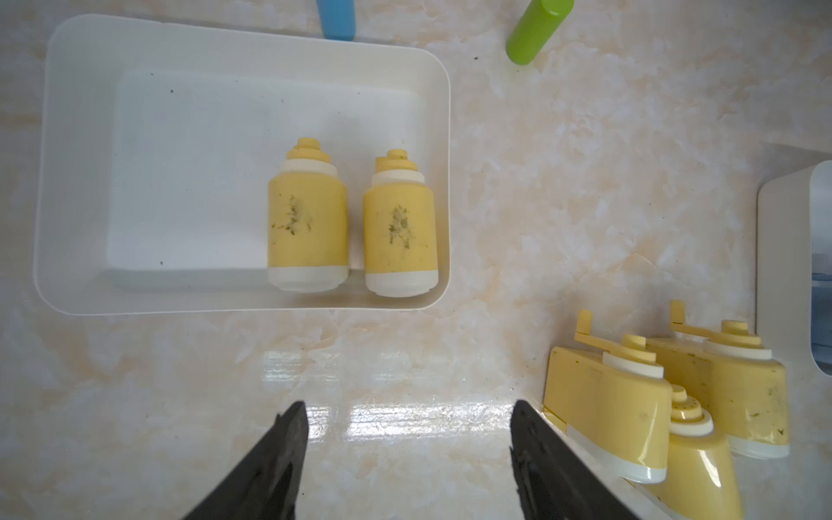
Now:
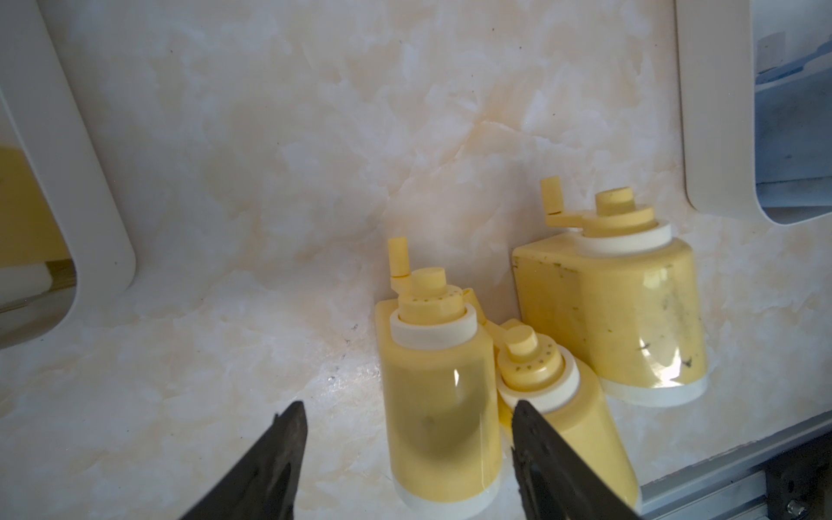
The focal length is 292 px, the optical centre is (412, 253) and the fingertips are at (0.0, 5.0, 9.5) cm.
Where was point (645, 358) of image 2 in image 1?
[754, 422]
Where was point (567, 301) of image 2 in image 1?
[696, 378]
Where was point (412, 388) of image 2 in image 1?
[635, 395]
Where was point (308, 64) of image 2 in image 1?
[547, 196]
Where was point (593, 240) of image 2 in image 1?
[720, 345]
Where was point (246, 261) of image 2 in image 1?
[485, 296]
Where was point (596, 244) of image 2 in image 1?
[722, 348]
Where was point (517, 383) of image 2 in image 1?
[673, 416]
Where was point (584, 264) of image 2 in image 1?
[715, 358]
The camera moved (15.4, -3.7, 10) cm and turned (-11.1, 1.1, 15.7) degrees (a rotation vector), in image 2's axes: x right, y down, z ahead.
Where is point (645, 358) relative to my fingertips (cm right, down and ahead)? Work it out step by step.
In image 1: (754, 422)
Lens distortion: small
Without the rotation = (754, 422) rotated by (11.1, -1.1, -15.7) degrees = (745, 264)
Disparity in x = 745 - 645 = 100 px
Pixels from centre = 745 - 412 = 333 px
Depth = (focal length · move right - pixels from centre · move ahead) / disparity = (292 · 15.4 - 333 · 10) / 100 = (4496.8 - 3330) / 100 = 1166.8 / 100 = 11.7 cm
Right of the camera ≈ 9.4 cm
Down from the camera ≈ 3.9 cm
Offset = (right, down, depth) - fingertips = (9.4, 3.9, 11.7) - (0.0, 5.0, 9.5) = (9.4, -1.1, 2.2) cm
Between the fingers? no
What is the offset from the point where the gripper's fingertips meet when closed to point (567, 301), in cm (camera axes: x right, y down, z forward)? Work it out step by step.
In image 1: (696, 378)
Lens distortion: small
Without the rotation = (696, 378) rotated by (11.1, -1.1, -15.7) degrees = (690, 240)
Disparity in x = 690 - 567 = 123 px
Pixels from centre = 690 - 412 = 278 px
Depth = (focal length · move right - pixels from centre · move ahead) / disparity = (292 · 15.4 - 278 · 10) / 123 = (4496.8 - 2780) / 123 = 1716.8 / 123 = 14.0 cm
Right of the camera = (x - centre x) · depth / focal length = (567 - 412) · 14.0 / 292 = 7.4 cm
Down from the camera = (y - centre y) · depth / focal length = (301 - 253) · 14.0 / 292 = 2.3 cm
Offset = (right, down, depth) - fingertips = (7.4, 2.3, 14.0) - (0.0, 5.0, 9.5) = (7.4, -2.7, 4.5) cm
Between the fingers? no
